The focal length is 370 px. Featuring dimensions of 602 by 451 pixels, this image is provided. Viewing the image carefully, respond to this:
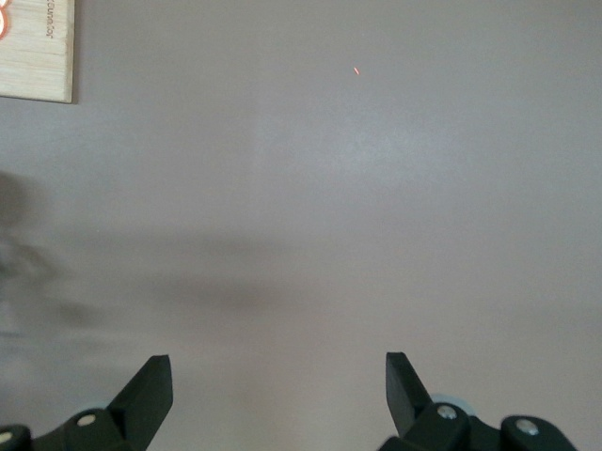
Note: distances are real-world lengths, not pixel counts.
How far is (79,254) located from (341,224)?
411 mm

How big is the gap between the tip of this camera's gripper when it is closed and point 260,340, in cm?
43.8

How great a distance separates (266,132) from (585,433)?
0.710 meters

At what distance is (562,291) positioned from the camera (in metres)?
0.569

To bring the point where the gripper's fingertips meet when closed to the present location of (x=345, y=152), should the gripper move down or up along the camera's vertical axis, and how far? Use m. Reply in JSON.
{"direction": "up", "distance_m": 0.171}

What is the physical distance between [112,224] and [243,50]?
0.329 m

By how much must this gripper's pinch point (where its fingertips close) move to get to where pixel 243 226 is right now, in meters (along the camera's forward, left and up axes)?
(0.396, 0.082, 0.060)

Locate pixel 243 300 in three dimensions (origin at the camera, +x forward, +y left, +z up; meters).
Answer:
(0.573, 0.095, -0.115)

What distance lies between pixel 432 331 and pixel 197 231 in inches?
15.83

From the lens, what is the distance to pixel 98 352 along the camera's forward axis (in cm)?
58.3

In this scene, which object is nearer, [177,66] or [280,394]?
[177,66]

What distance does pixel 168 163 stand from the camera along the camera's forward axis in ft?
1.802

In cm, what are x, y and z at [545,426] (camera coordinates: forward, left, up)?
(9.4, -6.3, -5.2)

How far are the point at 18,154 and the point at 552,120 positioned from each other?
0.806m

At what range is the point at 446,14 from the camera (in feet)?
1.718

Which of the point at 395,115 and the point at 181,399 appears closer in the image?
the point at 395,115

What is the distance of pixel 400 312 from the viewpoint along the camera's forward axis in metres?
0.574

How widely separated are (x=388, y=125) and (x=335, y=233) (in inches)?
7.11

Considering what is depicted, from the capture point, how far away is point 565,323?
22.64 inches

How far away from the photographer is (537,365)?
58.3 cm

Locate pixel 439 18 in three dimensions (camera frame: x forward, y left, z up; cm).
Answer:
(52.4, -19.8, 30.4)

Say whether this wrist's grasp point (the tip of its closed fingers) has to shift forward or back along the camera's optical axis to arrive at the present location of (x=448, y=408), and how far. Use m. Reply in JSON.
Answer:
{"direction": "back", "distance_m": 0.060}

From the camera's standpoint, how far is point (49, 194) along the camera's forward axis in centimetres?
55.2

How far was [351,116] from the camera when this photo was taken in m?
0.541

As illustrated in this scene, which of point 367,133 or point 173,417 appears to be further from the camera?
point 173,417
